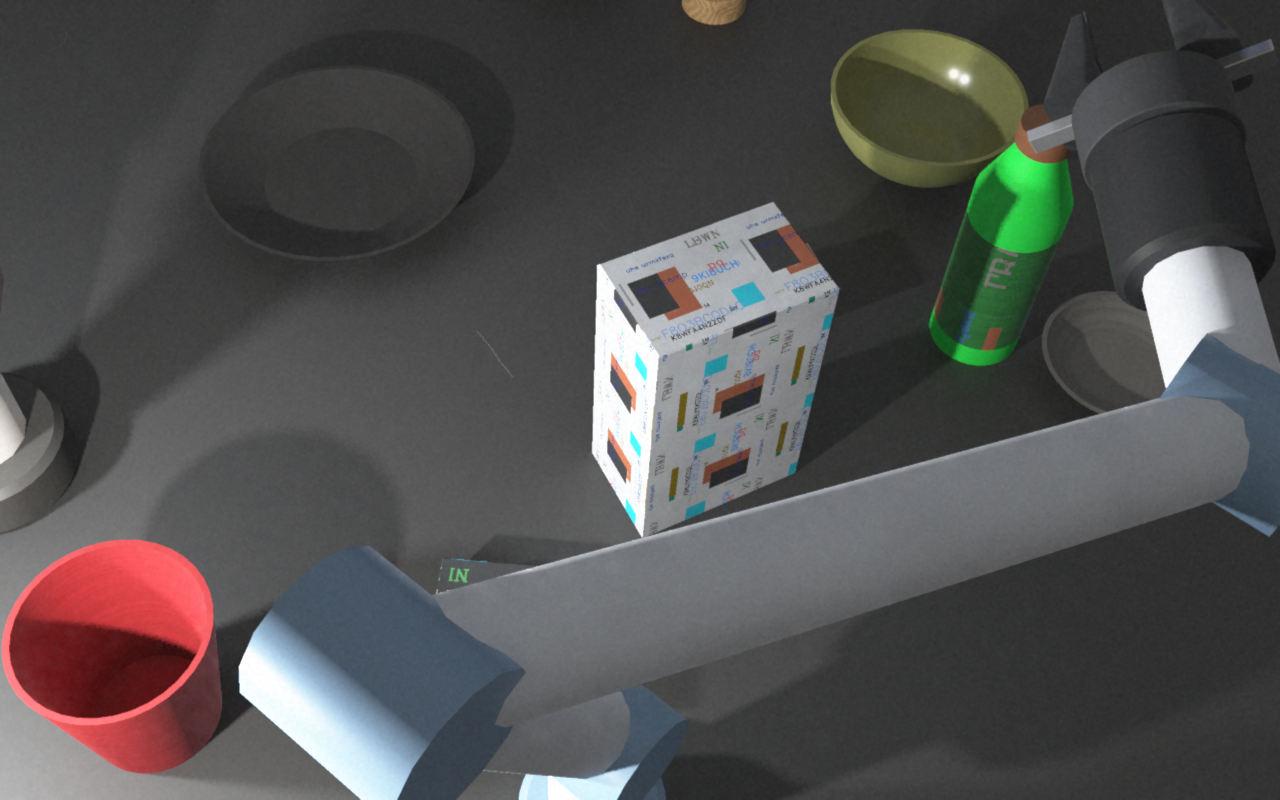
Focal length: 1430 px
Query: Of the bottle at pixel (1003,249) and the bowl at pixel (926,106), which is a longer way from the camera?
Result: bowl
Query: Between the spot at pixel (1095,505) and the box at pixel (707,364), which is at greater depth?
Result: box at pixel (707,364)
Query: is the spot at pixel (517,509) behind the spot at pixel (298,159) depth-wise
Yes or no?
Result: No.
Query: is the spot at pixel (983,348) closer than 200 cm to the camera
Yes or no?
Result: Yes.
